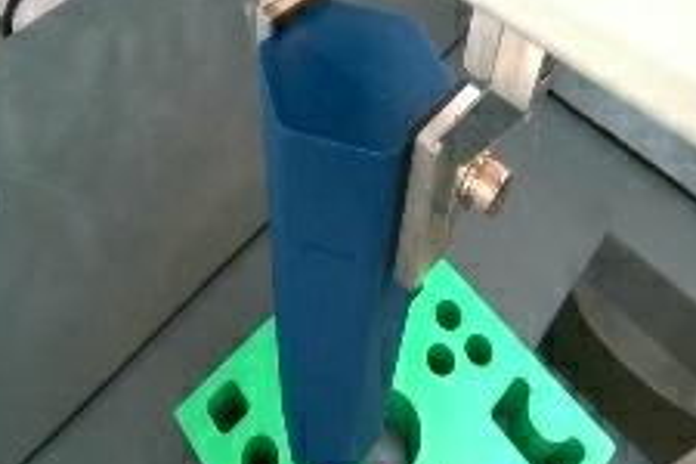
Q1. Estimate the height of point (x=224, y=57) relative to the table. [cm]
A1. 10.1 cm.

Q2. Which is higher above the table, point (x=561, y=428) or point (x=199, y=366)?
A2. Point (x=561, y=428).

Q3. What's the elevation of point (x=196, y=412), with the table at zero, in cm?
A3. 5.0 cm.

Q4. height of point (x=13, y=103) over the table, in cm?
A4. 16.0 cm.

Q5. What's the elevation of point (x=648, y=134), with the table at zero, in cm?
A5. 2.1 cm.

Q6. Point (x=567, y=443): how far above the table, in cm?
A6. 4.1 cm.

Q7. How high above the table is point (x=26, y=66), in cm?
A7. 17.1 cm.

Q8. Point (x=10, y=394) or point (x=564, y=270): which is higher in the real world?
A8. Point (x=10, y=394).

